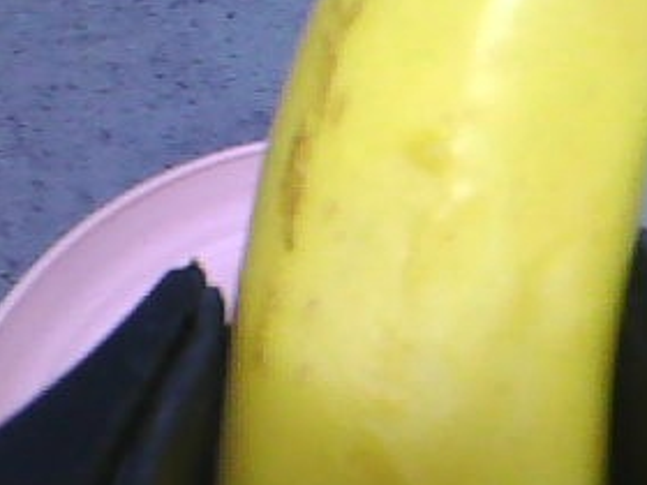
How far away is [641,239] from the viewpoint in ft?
0.40

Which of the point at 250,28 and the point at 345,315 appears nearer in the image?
the point at 345,315

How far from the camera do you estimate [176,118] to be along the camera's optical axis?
0.38 m

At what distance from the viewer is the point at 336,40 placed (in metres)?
0.11

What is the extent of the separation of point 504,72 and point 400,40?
1.0cm

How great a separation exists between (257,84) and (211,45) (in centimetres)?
2.4

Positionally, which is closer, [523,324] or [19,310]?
[523,324]

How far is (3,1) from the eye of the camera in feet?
1.33

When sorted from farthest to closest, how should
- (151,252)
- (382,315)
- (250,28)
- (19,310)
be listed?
(250,28) > (151,252) > (19,310) > (382,315)

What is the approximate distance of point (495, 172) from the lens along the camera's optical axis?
100mm

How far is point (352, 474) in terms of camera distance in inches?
3.98

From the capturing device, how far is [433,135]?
0.330 ft

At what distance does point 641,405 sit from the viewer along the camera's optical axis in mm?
109

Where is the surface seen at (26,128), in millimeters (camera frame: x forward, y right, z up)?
(374, -94, 37)

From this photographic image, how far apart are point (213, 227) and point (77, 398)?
0.24 meters

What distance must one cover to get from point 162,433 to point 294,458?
0.51 inches

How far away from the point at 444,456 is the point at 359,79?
0.03 m

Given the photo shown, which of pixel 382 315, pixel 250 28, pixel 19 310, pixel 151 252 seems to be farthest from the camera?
pixel 250 28

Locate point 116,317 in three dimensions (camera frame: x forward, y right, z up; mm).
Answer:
(326, -57, -20)

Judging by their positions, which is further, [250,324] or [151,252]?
[151,252]

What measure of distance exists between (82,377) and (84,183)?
0.887 ft

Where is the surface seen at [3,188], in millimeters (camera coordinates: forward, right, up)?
(360, -97, 17)

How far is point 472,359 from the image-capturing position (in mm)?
100
